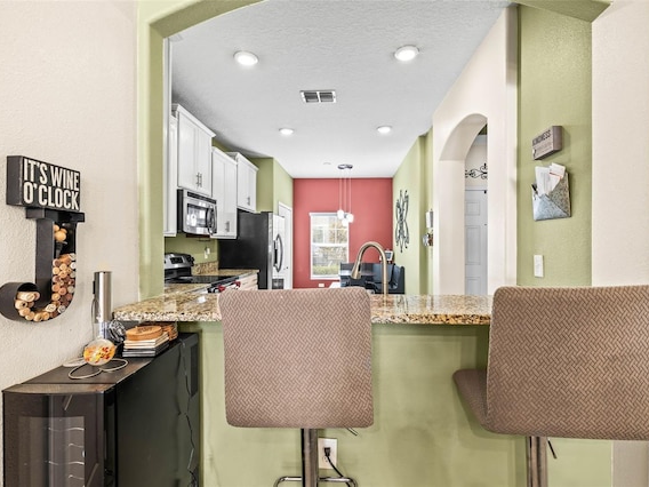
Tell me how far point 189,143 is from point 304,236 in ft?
13.4

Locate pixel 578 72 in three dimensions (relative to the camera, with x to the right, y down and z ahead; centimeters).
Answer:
(110, -74, 163)

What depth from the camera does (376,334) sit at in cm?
155

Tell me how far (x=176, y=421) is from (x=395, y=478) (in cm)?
91

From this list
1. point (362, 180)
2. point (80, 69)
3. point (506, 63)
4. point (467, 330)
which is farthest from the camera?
point (362, 180)

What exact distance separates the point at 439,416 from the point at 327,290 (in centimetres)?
87

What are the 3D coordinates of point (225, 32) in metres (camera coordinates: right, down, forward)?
(-0.62, -1.33, 2.44)

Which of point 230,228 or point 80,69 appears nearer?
point 80,69

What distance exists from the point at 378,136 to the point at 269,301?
398 cm

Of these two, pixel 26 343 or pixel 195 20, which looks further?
pixel 195 20

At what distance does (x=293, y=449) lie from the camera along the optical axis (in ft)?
5.27

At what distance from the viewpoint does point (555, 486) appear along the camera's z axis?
4.95ft

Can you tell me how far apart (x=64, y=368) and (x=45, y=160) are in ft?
2.03

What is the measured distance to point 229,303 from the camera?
42.9 inches

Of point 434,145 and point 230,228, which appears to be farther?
point 230,228

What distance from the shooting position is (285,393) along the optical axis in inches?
43.5

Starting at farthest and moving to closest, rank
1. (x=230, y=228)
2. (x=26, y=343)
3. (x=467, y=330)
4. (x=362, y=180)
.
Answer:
(x=362, y=180)
(x=230, y=228)
(x=467, y=330)
(x=26, y=343)

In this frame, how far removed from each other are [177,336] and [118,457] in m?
0.53

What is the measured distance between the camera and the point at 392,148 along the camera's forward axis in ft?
17.1

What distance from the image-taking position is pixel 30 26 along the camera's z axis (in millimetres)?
1090

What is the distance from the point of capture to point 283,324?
109 centimetres

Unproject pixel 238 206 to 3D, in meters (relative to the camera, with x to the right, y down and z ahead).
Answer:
(-1.13, -0.49, 5.08)

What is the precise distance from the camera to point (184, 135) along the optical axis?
11.3ft
